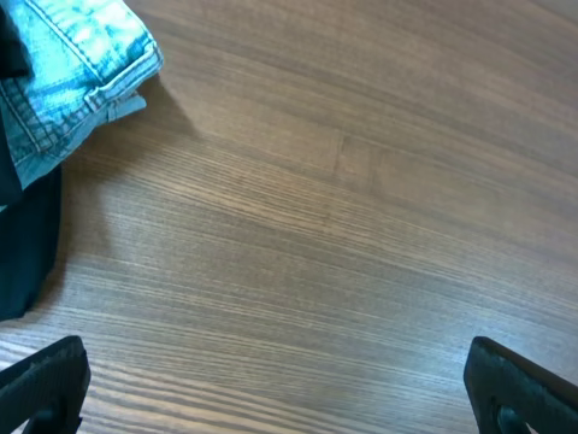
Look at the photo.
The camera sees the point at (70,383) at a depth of 9 cm.
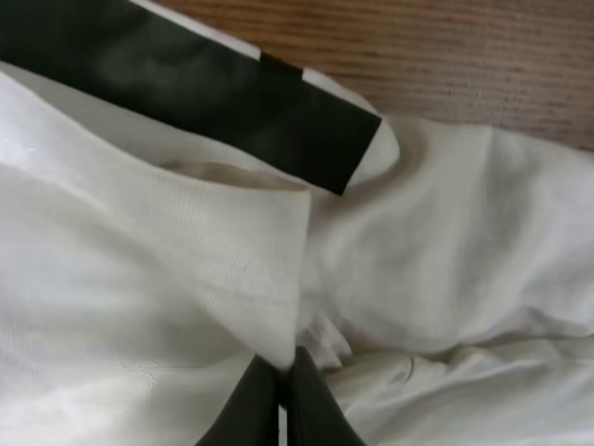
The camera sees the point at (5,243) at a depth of 9 cm.
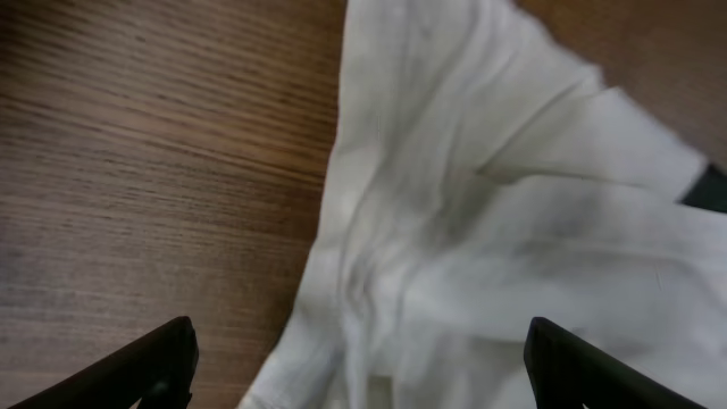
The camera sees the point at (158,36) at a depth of 11 cm.
